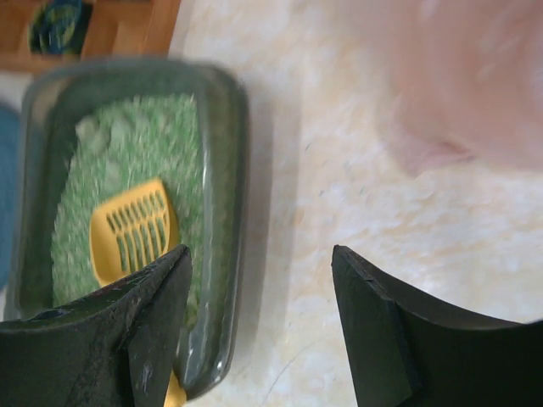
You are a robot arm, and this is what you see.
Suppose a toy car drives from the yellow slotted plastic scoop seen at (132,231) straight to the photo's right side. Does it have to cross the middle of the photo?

yes

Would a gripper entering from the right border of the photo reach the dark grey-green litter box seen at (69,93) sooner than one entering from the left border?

no

